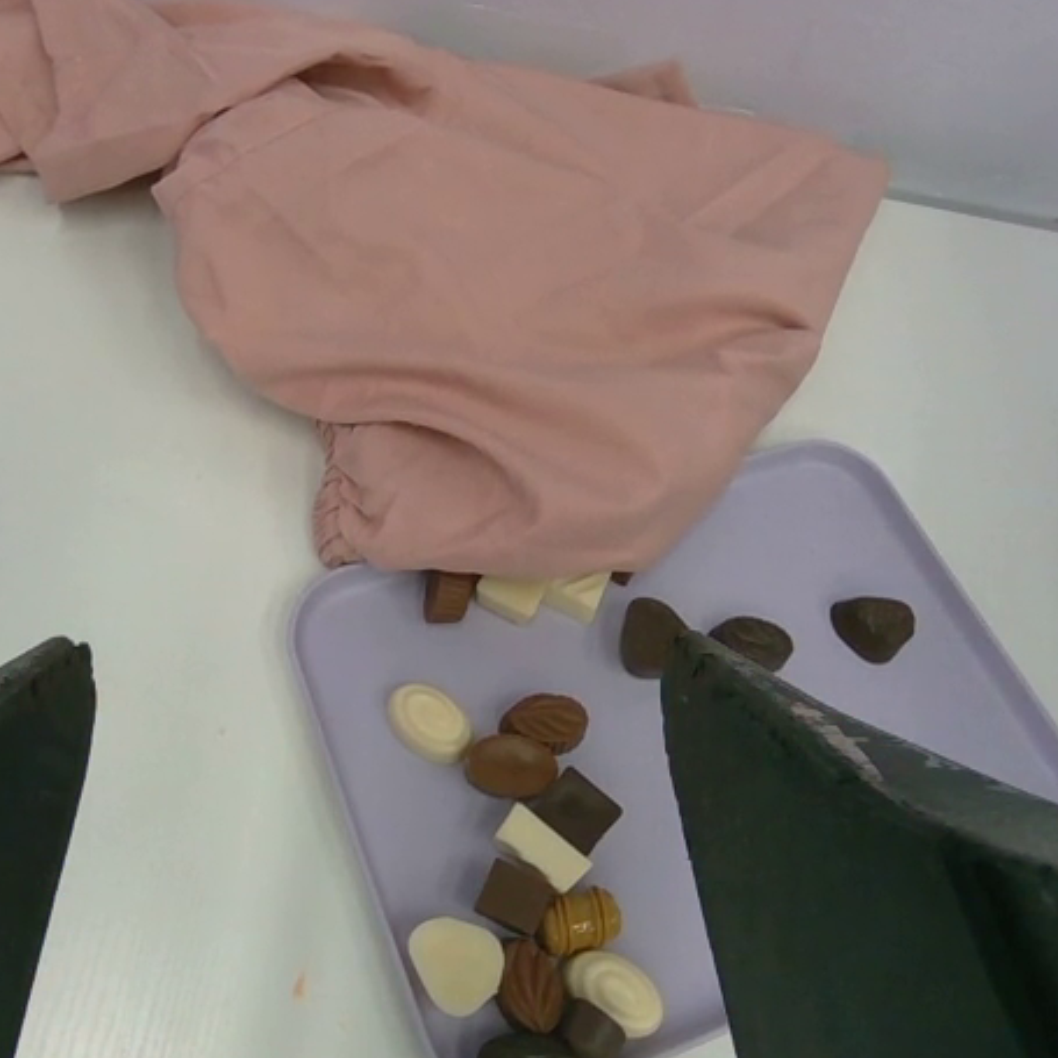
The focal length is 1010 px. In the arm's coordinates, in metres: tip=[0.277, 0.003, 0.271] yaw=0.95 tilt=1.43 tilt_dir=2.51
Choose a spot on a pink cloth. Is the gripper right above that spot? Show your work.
Pink cloth: at (519, 259)
Going straight down, the gripper lands at: (322, 943)
Offset right in the picture ≈ 0.085 m
Offset up in the picture ≈ 0.302 m
Picture right, in the arm's axes = (cos(yaw), sin(yaw)) = (cos(0.95), sin(0.95)) = (0.582, 0.813)
Picture up, in the arm's axes = (-sin(yaw), cos(yaw)) = (-0.813, 0.582)
Move = offset right * picture right + offset up * picture up = 0.085 * (0.582, 0.813) + 0.302 * (-0.813, 0.582) = (-0.196, 0.245) m
New position = tip + move = (0.277, 0.003) + (-0.196, 0.245) = (0.081, 0.248) m
Length of the move = sqrt((-0.196)^2 + 0.245^2) = 0.314 m
Lined up (within 0.02 m)? 0.314 >= 0.02, so no
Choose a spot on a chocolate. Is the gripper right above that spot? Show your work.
Chocolate: at (868, 619)
Going straight down, the gripper lands at: (322, 943)
Offset right in the picture ≈ 0.239 m
Offset up in the picture ≈ 0.134 m
Picture right, in the arm's axes = (cos(yaw), sin(yaw)) = (cos(0.95), sin(0.95)) = (0.582, 0.813)
Picture up, in the arm's axes = (-sin(yaw), cos(yaw)) = (-0.813, 0.582)
Move = offset right * picture right + offset up * picture up = 0.239 * (0.582, 0.813) + 0.134 * (-0.813, 0.582) = (0.030, 0.272) m
New position = tip + move = (0.277, 0.003) + (0.030, 0.272) = (0.307, 0.275) m
Length of the move = sqrt(0.030^2 + 0.272^2) = 0.274 m
Lined up (within 0.02 m)? 0.274 >= 0.02, so no
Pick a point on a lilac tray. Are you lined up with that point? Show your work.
Lilac tray: at (805, 538)
Going straight down, the gripper lands at: (322, 943)
Offset right in the picture ≈ 0.227 m
Offset up in the picture ≈ 0.183 m
Picture right, in the arm's axes = (cos(yaw), sin(yaw)) = (cos(0.95), sin(0.95)) = (0.582, 0.813)
Picture up, in the arm's axes = (-sin(yaw), cos(yaw)) = (-0.813, 0.582)
Move = offset right * picture right + offset up * picture up = 0.227 * (0.582, 0.813) + 0.183 * (-0.813, 0.582) = (-0.017, 0.291) m
New position = tip + move = (0.277, 0.003) + (-0.017, 0.291) = (0.260, 0.294) m
Length of the move = sqrt((-0.017)^2 + 0.291^2) = 0.291 m
Lined up (within 0.02 m)? 0.291 >= 0.02, so no
